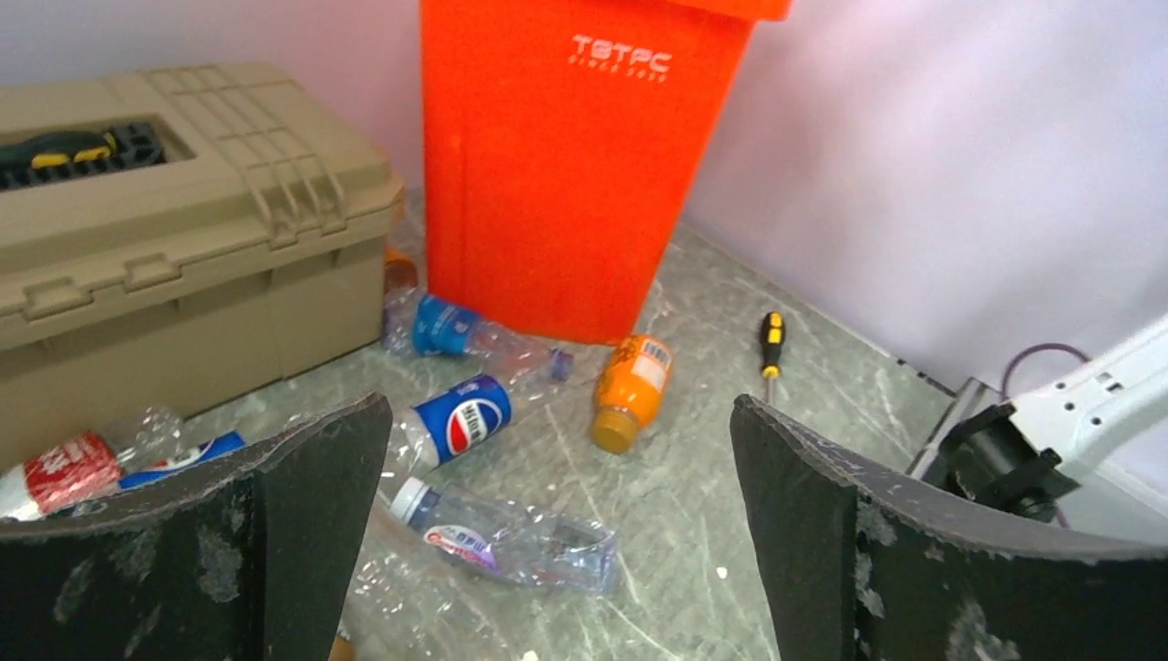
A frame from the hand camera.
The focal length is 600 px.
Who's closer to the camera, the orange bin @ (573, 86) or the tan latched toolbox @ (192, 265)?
tan latched toolbox
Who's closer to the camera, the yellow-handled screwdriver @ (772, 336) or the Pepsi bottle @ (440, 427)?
Pepsi bottle
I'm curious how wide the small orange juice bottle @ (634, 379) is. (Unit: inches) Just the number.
2.5
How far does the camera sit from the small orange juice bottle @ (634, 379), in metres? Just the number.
0.563
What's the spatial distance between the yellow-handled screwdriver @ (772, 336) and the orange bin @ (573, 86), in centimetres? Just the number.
38.7
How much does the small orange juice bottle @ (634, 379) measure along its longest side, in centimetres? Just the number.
12.1
